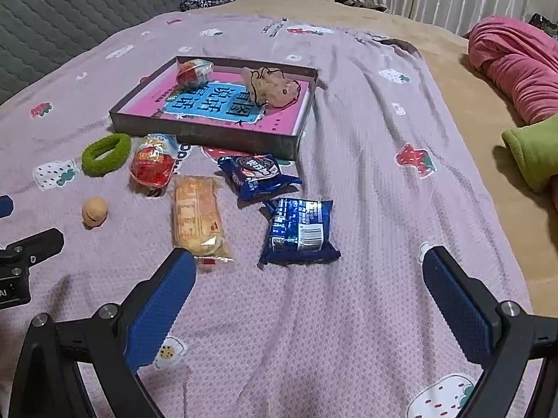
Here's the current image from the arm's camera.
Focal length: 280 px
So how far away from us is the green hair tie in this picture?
329mm.
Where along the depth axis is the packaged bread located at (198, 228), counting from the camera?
223mm.
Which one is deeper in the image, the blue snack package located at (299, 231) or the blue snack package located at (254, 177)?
The blue snack package located at (254, 177).
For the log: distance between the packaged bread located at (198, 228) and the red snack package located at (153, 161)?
104mm.
